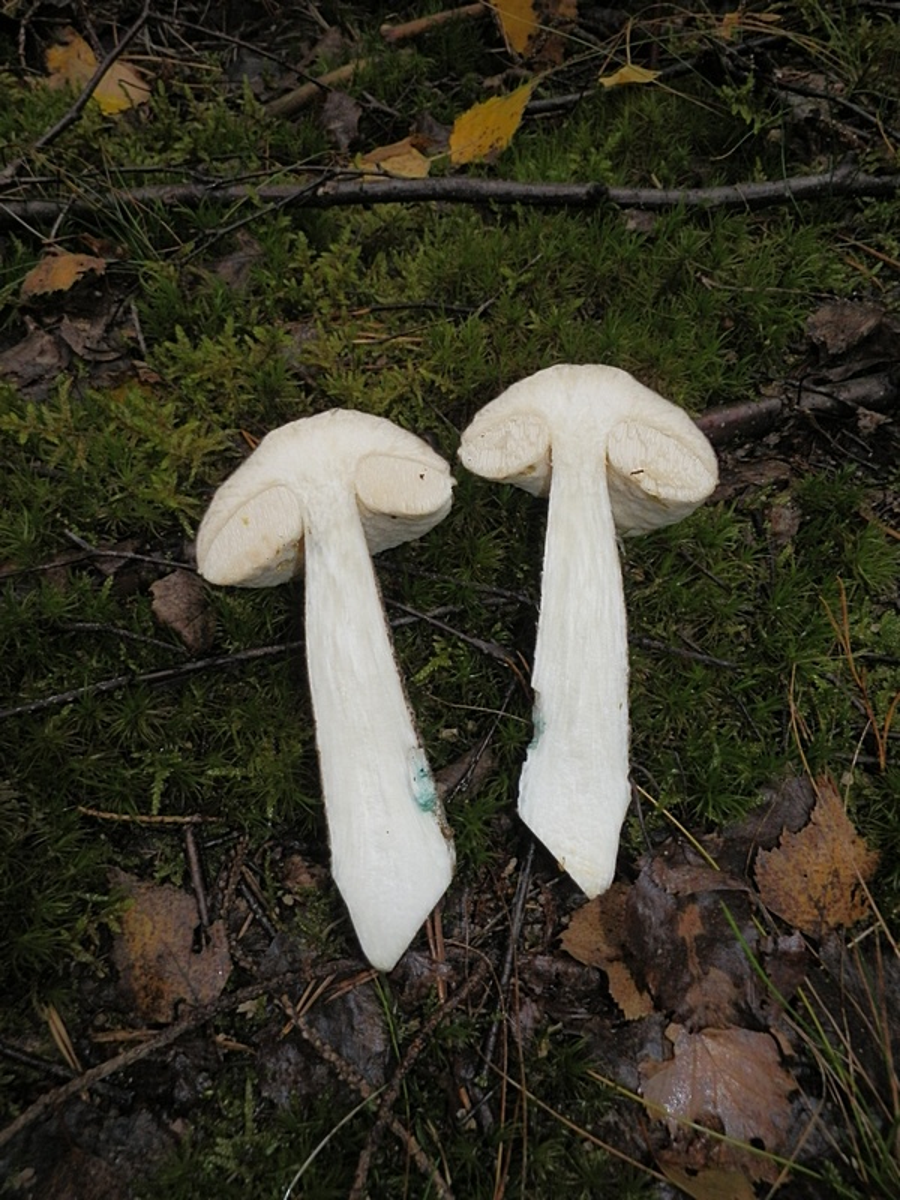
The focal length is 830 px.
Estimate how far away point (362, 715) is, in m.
0.25
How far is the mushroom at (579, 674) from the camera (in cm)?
28.4
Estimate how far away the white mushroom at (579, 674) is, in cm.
28.4
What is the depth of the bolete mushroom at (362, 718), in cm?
27.4
